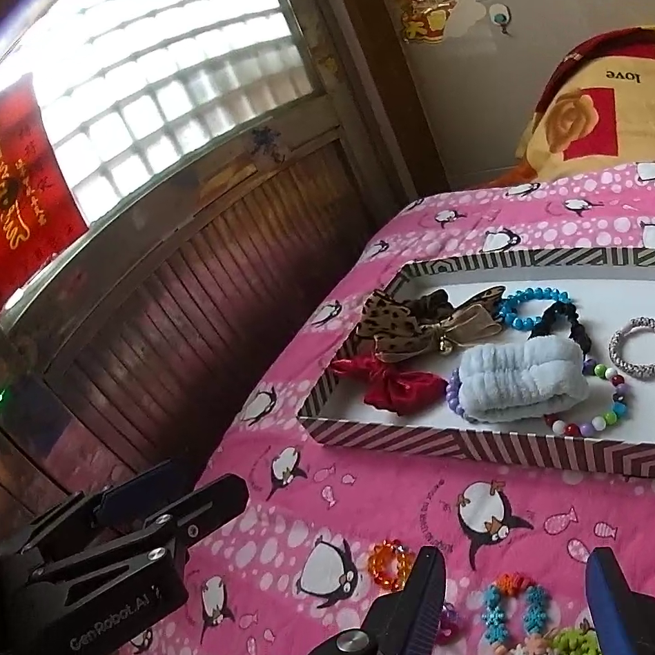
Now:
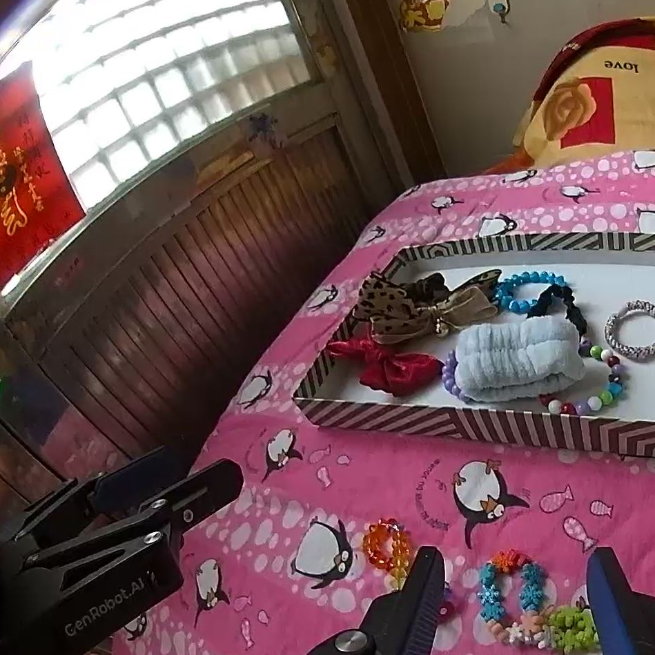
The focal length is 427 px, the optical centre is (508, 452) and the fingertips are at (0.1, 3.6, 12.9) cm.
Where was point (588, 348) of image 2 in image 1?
[592, 367]
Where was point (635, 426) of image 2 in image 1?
[639, 448]
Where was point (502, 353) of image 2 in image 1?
[505, 374]
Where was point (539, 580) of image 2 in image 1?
[543, 602]
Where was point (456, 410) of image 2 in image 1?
[460, 431]
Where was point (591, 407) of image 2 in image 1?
[595, 427]
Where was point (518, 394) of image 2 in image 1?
[522, 415]
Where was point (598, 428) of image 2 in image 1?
[602, 450]
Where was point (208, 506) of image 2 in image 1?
[213, 521]
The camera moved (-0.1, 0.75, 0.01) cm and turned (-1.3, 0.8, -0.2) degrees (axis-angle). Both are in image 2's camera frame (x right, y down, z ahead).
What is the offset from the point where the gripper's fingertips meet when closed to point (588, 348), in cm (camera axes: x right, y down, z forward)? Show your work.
Match in image 1: (592, 367)
Lens distortion: small
Without the rotation = (592, 367) rotated by (1.3, -0.8, 0.2) degrees = (587, 357)
Parallax in y = 357 - 348 = 9 px, too small to triangulate
Depth by eye ≈ 31.1 cm
Right of the camera ≈ 6.0 cm
Down from the camera ≈ -7.8 cm
From the fingertips = (right, down, depth) - fingertips = (6.0, -7.8, 31.1) - (0.1, 3.6, 12.9) = (5.9, -11.4, 18.2) cm
Is that point where the fingertips would close? no
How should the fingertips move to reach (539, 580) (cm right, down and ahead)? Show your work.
Match in image 1: (543, 602)
Lens distortion: too large to triangulate
Depth by eye ≈ 22.4 cm
Right of the camera ≈ 1.7 cm
Down from the camera ≈ 7.0 cm
From the fingertips = (right, down, depth) - fingertips = (1.7, 7.0, 22.4) - (0.1, 3.6, 12.9) = (1.6, 3.4, 9.5) cm
Is that point where the fingertips would close? no
